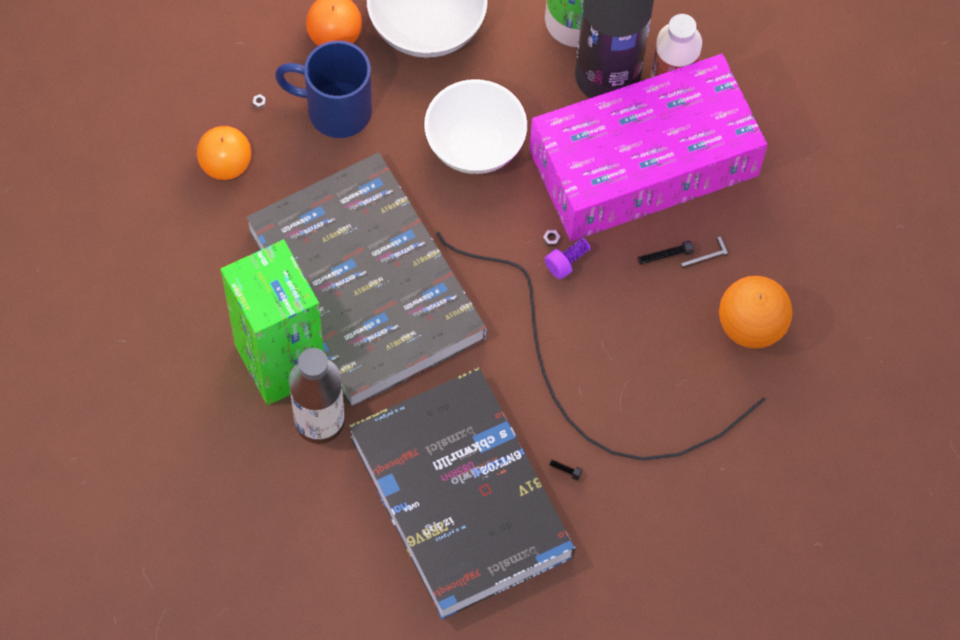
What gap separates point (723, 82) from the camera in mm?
2671

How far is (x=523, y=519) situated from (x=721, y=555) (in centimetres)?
21.5

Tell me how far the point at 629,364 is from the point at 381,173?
348 millimetres

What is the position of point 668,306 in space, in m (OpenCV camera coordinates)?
(0.208, -0.015, 2.645)

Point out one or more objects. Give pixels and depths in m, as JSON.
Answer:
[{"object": "hex key", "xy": [708, 256], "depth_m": 2.664}]

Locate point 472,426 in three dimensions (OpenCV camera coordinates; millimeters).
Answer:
(-8, 113, 2546)

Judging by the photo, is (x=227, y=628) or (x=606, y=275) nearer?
(x=227, y=628)

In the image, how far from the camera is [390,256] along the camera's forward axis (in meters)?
2.63

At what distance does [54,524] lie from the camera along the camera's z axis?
2.53 m

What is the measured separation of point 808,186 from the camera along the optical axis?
2708mm

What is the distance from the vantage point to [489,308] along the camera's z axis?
2640mm

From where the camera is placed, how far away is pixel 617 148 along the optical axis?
2.63 meters

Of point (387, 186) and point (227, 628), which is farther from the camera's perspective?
point (387, 186)

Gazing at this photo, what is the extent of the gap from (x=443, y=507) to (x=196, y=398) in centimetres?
30.1

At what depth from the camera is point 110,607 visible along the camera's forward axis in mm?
2495

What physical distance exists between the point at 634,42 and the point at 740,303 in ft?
1.02

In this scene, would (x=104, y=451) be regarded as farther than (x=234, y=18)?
No

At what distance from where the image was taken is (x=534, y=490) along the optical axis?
2.52 metres
